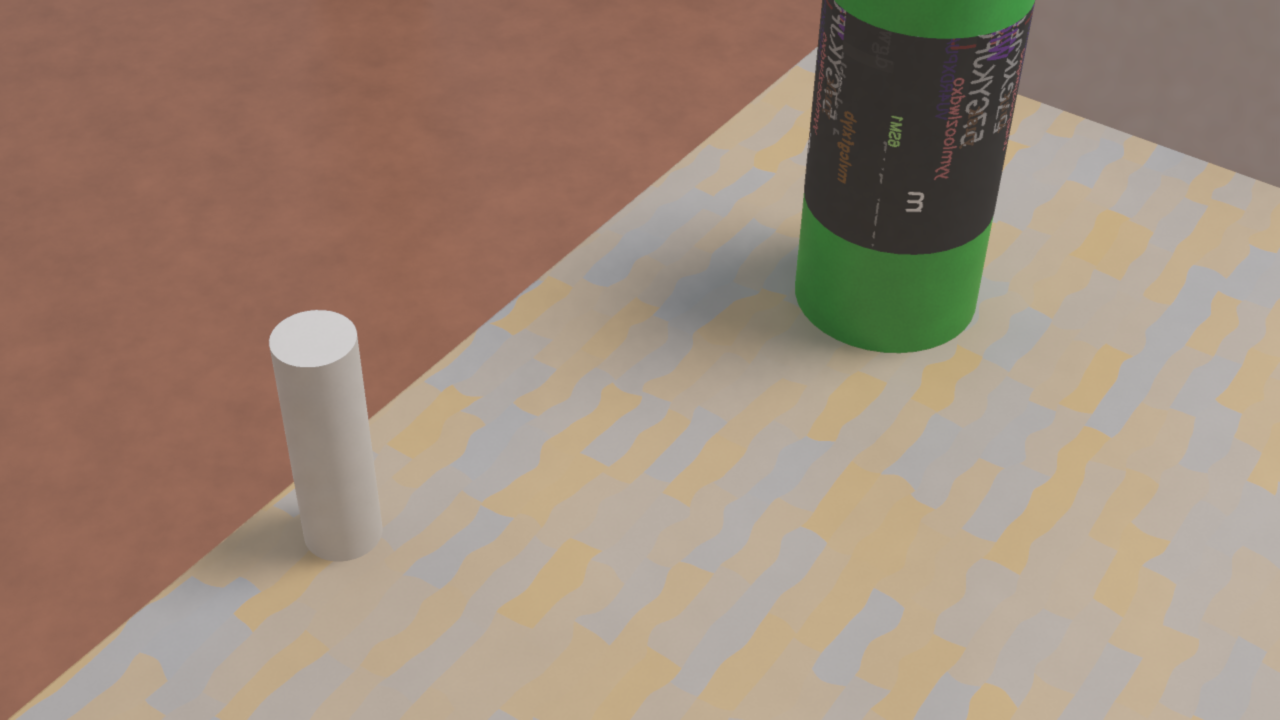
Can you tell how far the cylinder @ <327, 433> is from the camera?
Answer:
About 17.0 inches.
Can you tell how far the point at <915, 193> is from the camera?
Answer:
About 19.4 inches.
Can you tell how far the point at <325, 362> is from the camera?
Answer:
About 16.5 inches.
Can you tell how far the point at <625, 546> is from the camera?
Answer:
About 18.6 inches.
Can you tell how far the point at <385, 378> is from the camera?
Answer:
About 71.3 inches.
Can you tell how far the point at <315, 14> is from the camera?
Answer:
About 93.5 inches.
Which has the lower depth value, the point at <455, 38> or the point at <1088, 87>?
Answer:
Pretty sure it's the point at <1088, 87>.
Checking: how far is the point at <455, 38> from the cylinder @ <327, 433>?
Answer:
Estimated: 77.3 inches.
